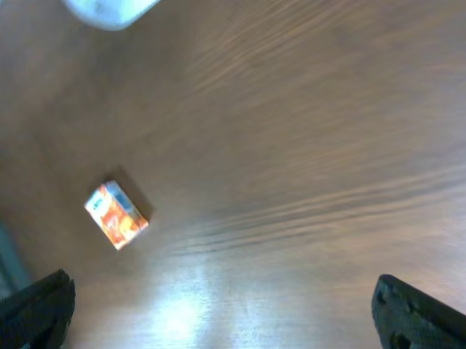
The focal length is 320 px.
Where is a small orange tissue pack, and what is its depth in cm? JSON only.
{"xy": [118, 217], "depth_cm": 40.5}
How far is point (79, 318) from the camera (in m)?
0.563
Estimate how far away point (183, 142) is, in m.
0.357
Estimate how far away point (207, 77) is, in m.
0.321
